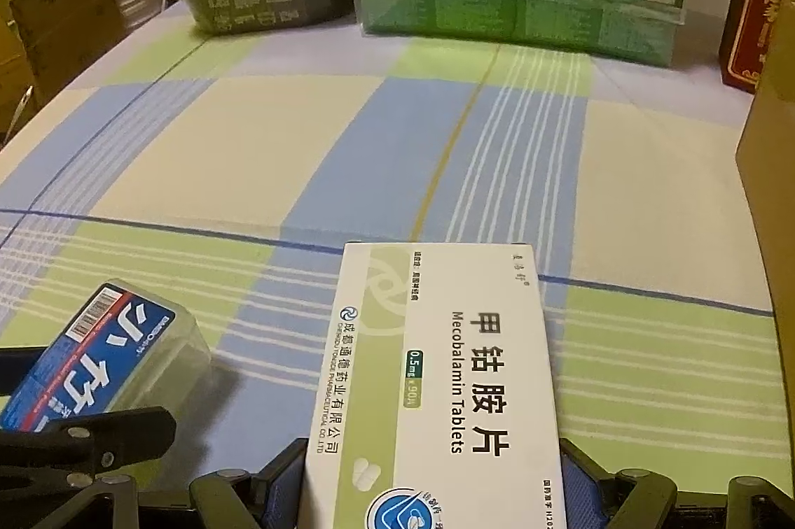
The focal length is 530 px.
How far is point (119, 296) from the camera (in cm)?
18.0
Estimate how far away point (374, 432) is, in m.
0.132
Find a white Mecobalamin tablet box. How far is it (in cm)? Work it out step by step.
Position in the image: (434, 462)
Endpoints: (314, 417), (555, 417)
Apparent span = 555 - 314 = 241 px
Actual span ≈ 6.3 cm
Distance = focal length · actual span / apparent span = 530 · 6.3 / 241 = 13.9 cm
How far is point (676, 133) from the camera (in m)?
0.305
